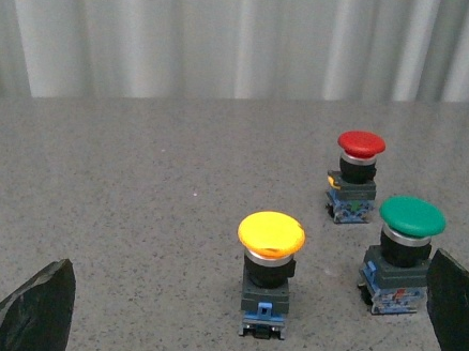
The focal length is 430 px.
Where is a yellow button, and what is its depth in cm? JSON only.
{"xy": [267, 232], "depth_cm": 24.9}
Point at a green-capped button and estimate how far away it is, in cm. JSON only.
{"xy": [412, 216], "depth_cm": 26.0}
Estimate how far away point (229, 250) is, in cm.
34.6
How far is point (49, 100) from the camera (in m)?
0.658
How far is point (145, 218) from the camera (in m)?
0.383
